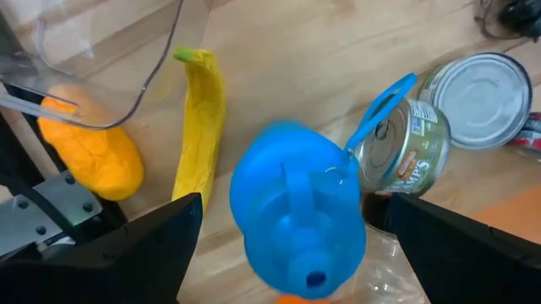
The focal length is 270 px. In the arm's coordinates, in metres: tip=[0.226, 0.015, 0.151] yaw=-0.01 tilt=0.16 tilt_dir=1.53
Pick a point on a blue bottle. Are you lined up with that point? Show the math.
Blue bottle: pixel (296, 189)
Spot straight below the gripper: (298, 202)
Offset right in the image ≈ -0.002 m
Offset up in the image ≈ 0.009 m
Image right, in the arm's axes = (cos(yaw), sin(yaw)) = (cos(-0.01), sin(-0.01)) = (1.000, -0.010)
Image up, in the arm's axes = (-sin(yaw), cos(yaw)) = (0.010, 1.000)
Move = offset right × image right + offset up × image up = -0.002 × (1.000, -0.010) + 0.009 × (0.010, 1.000) = (-0.002, 0.009) m
New position = tip + move = (0.226, 0.015) + (-0.002, 0.009) = (0.224, 0.024) m
Distance to move = √((-0.002)² + 0.009²) = 0.009 m
Lined up (within 0.02 m)? 0.009 < 0.02, so yes
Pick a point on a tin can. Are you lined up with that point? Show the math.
Tin can: pixel (402, 151)
Spot straight below the gripper: (298, 202)
Offset right in the image ≈ 0.082 m
Offset up in the image ≈ 0.005 m
Image right, in the arm's axes = (cos(yaw), sin(yaw)) = (cos(-0.01), sin(-0.01)) = (1.000, -0.010)
Image up, in the arm's axes = (-sin(yaw), cos(yaw)) = (0.010, 1.000)
Move = offset right × image right + offset up × image up = 0.082 × (1.000, -0.010) + 0.005 × (0.010, 1.000) = (0.082, 0.004) m
New position = tip + move = (0.226, 0.015) + (0.082, 0.004) = (0.308, 0.019) m
Distance to move = √(0.082² + 0.004²) = 0.082 m
Lined up (within 0.02 m)? 0.082 ≥ 0.02, so no
